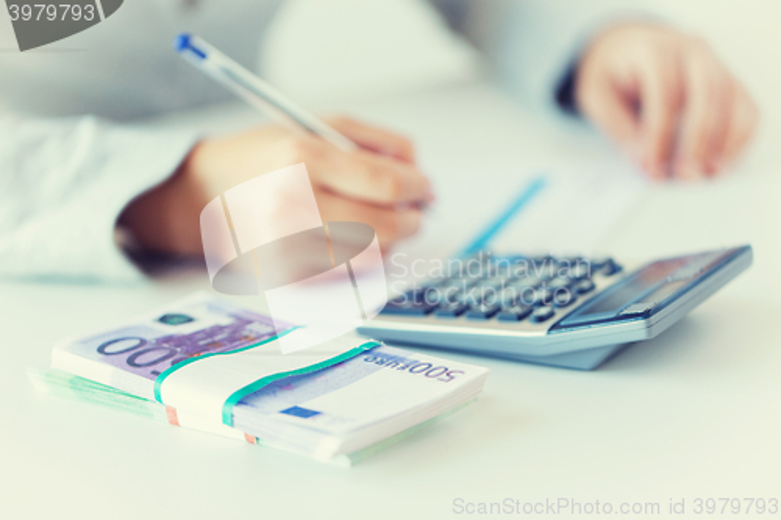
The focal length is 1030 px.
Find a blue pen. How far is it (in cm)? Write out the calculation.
Position in the image: (255, 89)
Edges: (175, 41), (353, 150)
Apparent span = sqrt((353 - 175)^2 + (150 - 41)^2) = 209 px
Real span: about 9.4 cm
Distance from the camera = focal length * real span / apparent span = 1030 * 9.4 / 209 = 46.3 cm
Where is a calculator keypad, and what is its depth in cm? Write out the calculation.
Position in the image: (506, 291)
Edges: (381, 313), (622, 269)
Apparent span = sqrt((622 - 381)^2 + (313 - 269)^2) = 245 px
Real span: about 9.5 cm
Distance from the camera = focal length * real span / apparent span = 1030 * 9.5 / 245 = 39.9 cm
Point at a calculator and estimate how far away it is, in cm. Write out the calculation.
Position in the image: (552, 305)
Edges: (358, 330), (748, 264)
Apparent span = sqrt((748 - 358)^2 + (330 - 264)^2) = 396 px
Real span: about 14.7 cm
Distance from the camera = focal length * real span / apparent span = 1030 * 14.7 / 396 = 38.2 cm
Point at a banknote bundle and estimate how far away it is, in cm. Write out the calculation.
Position in the image: (261, 381)
Edges: (30, 372), (470, 400)
Apparent span = sqrt((470 - 30)^2 + (400 - 372)^2) = 441 px
Real span: about 14.4 cm
Distance from the camera = focal length * real span / apparent span = 1030 * 14.4 / 441 = 33.6 cm
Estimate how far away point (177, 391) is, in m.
0.33
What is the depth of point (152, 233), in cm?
53.9
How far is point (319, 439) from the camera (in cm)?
30.1
